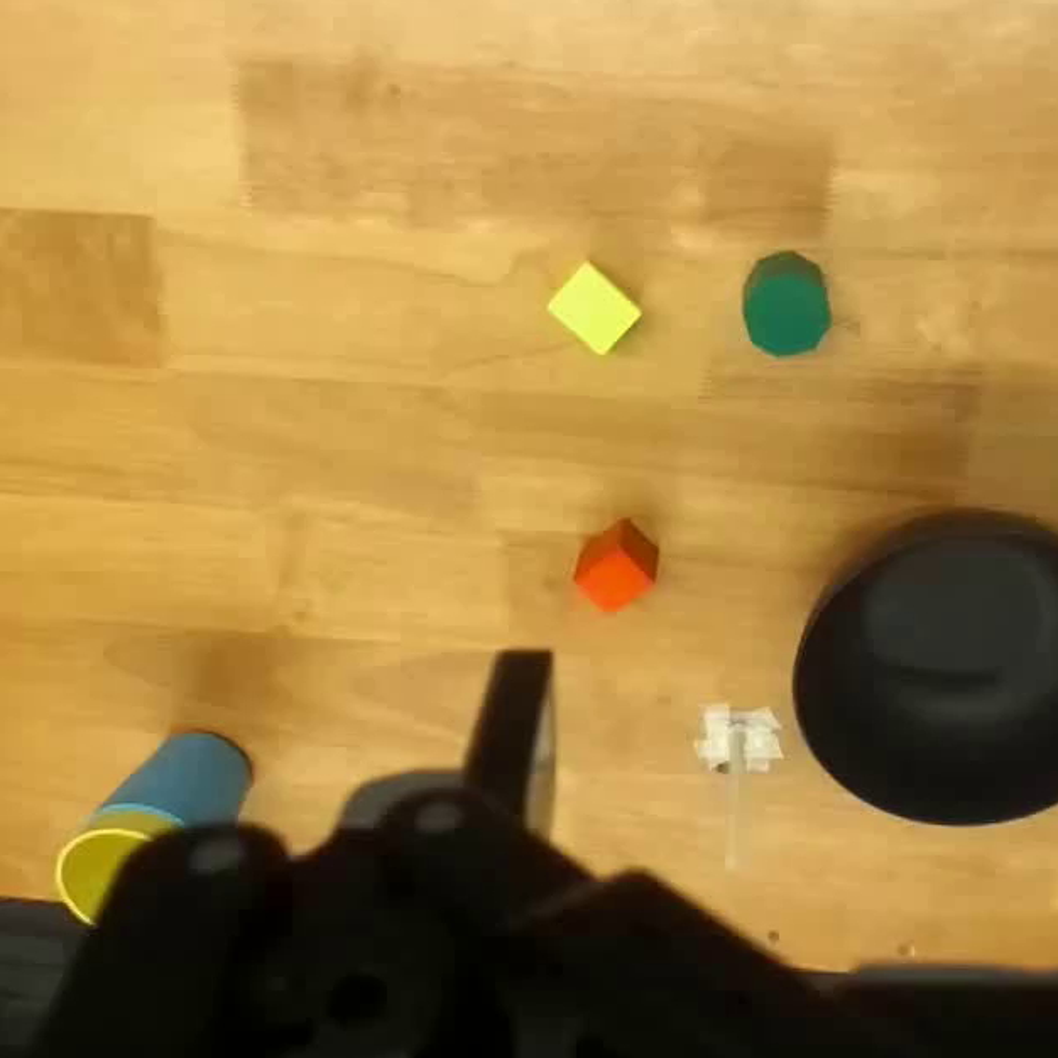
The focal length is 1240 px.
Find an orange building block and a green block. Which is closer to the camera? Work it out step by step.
Orange building block: at (617, 563), depth ≈ 61.8 cm
Green block: at (783, 293), depth ≈ 54.0 cm
Compare the depths: 54.0 < 61.8
Closer to the camera: green block
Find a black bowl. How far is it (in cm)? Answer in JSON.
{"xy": [977, 643], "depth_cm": 65.7}
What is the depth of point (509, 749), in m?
0.130
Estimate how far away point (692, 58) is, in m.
0.538
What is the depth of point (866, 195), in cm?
55.8
